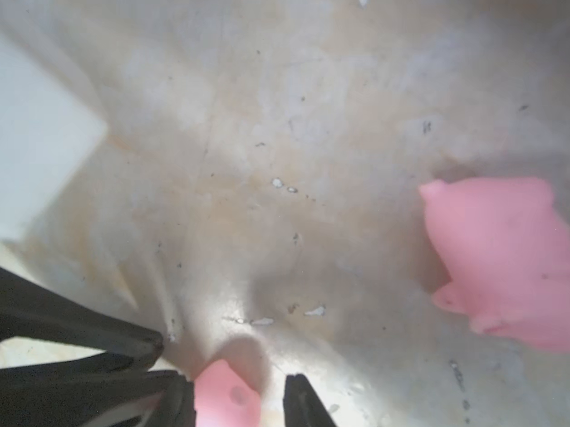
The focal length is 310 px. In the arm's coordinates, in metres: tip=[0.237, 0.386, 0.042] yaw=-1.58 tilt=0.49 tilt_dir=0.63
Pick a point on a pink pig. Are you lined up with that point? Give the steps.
Pink pig: at (526, 284)
Spot straight below the gripper: (275, 334)
Offset right in the image ≈ 0.068 m
Offset up in the image ≈ 0.034 m
Image right, in the arm's axes = (cos(yaw), sin(yaw)) = (cos(-1.58), sin(-1.58)) = (-0.009, -1.000)
Image up, in the arm's axes = (-sin(yaw), cos(yaw)) = (1.000, -0.009)
Move = offset right × image right + offset up × image up = 0.068 × (-0.009, -1.000) + 0.034 × (1.000, -0.009) = (0.033, -0.068) m
New position = tip + move = (0.237, 0.386) + (0.033, -0.068) = (0.270, 0.318) m
Distance to move = √(0.033² + (-0.068)²) = 0.076 m
Lined up (within 0.02 m)? 0.076 ≥ 0.02, so no
